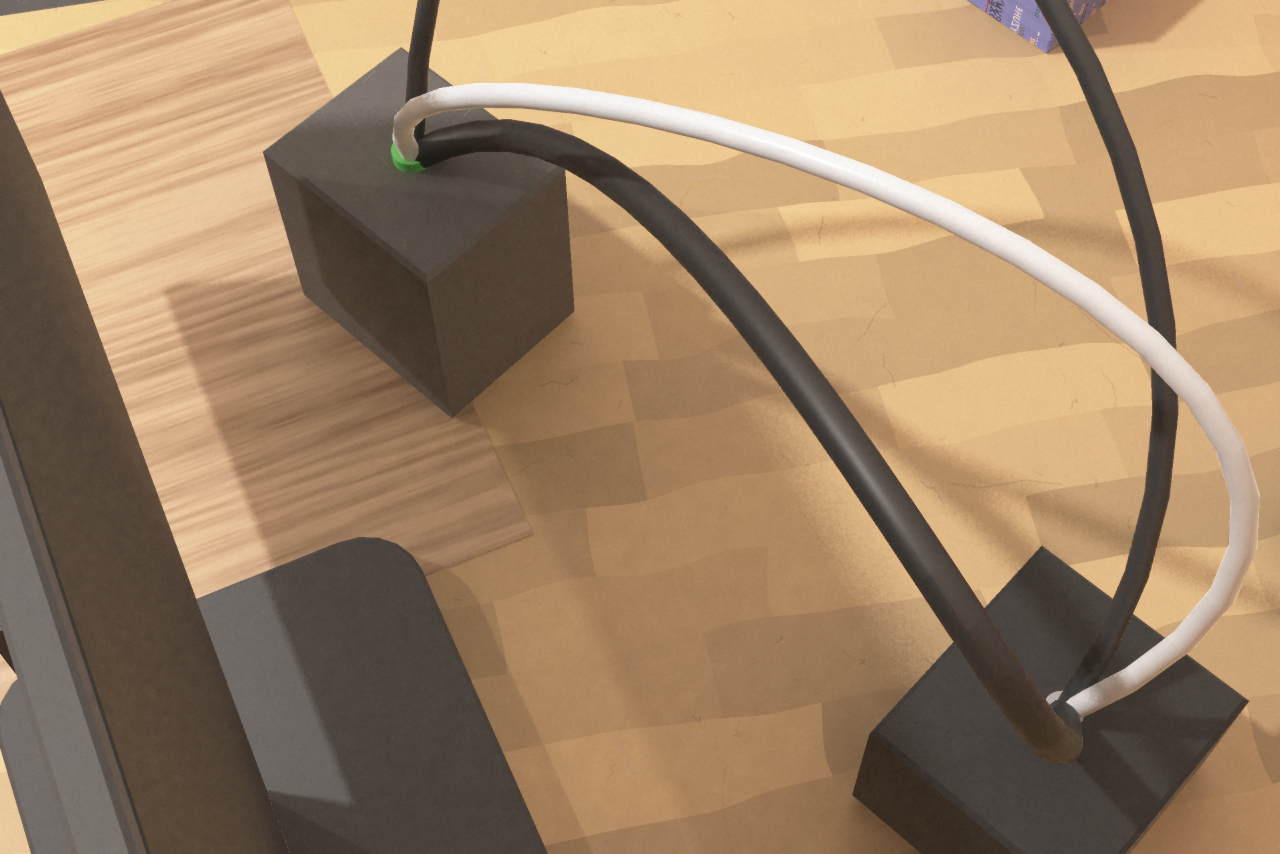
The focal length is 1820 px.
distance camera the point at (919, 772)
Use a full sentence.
In this image, the depth of the point at (919, 772) is roughly 61.2 cm.
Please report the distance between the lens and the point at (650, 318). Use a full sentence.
The distance from the camera to the point at (650, 318) comes out to 78.5 cm.
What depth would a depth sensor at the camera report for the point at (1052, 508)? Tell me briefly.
The scene depth at the point at (1052, 508) is 73.6 cm.
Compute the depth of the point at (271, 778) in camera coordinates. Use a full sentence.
In camera coordinates, the point at (271, 778) has a depth of 66.9 cm.
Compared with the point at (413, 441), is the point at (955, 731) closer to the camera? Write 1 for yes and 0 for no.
1
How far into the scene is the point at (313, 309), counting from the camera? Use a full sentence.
The point at (313, 309) appears at a camera distance of 78.8 cm.
